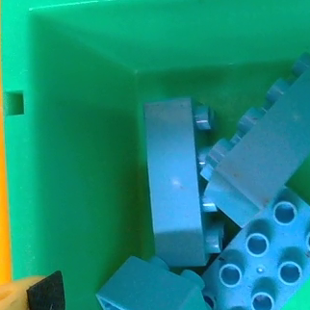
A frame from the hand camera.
- does the gripper's pointing line pass within 4 centimeters of the green bin at (x=70, y=110)
(Y/N)
- N
- How far back from the lens is the green bin at (x=70, y=110)? (in cm)
- About 12.3 centimeters
